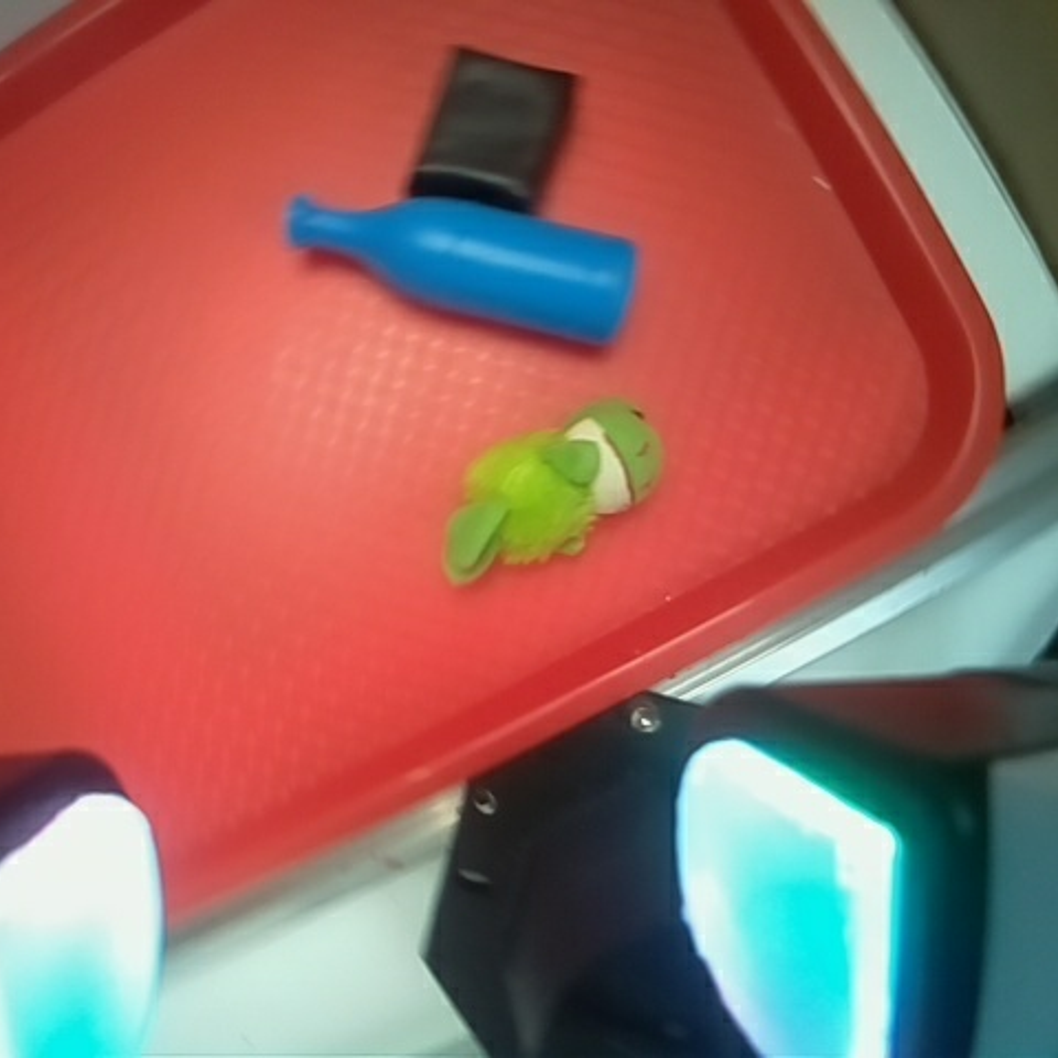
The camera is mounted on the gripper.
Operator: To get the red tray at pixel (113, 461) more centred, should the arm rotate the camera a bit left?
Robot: Yes
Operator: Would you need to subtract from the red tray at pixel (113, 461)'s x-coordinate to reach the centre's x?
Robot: No
